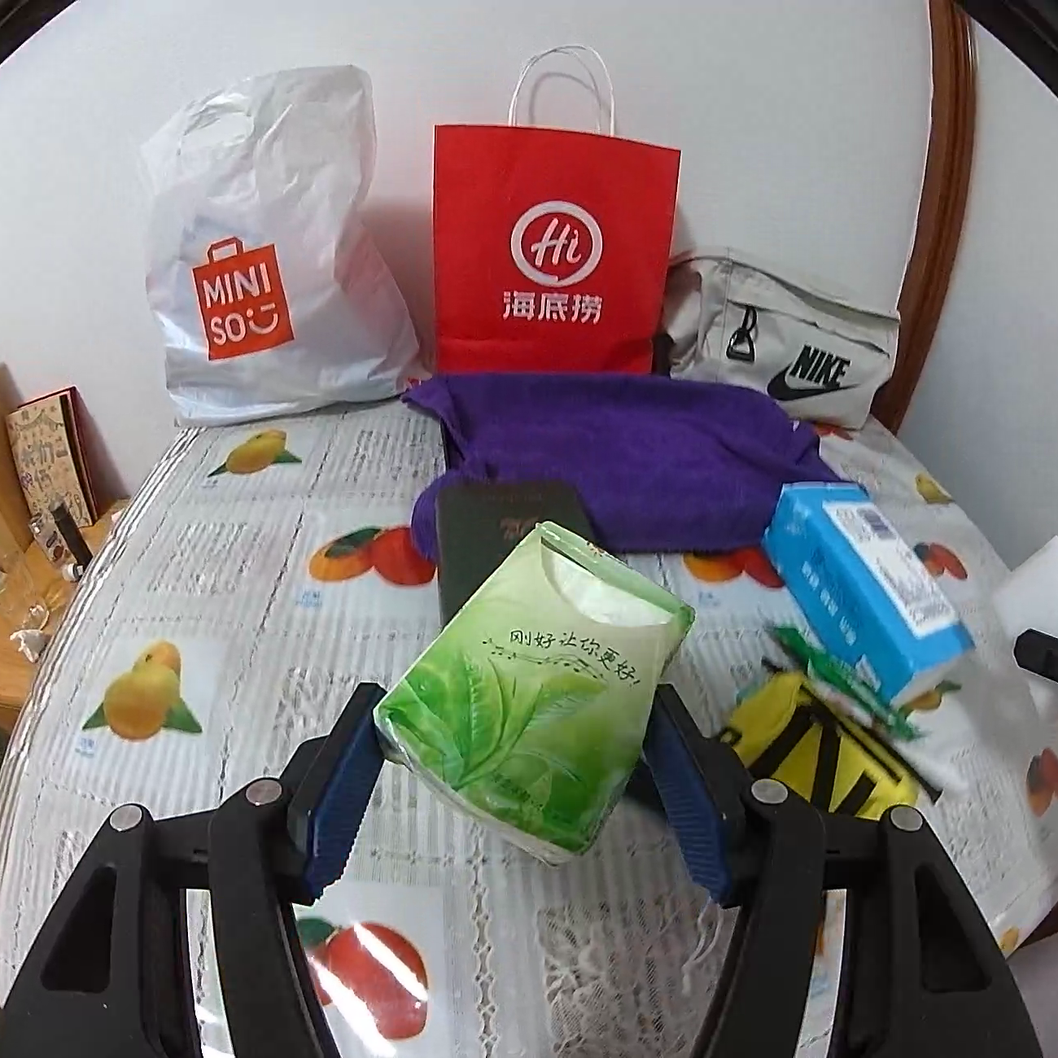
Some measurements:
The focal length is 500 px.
depth check: the white plastic bag located at [277, 303] vs the red paper bag located at [553, 225], which is farther
=> red paper bag
Please estimate how far the red paper bag located at [553, 225] lies from the green tissue pack located at [521, 710]. Give it in cm.
=> 44.1
How wide does the green tissue pack measure? Give it in cm.
=> 5.0
Guess how far the purple towel is from the lens. Give it in cm.
=> 40.4
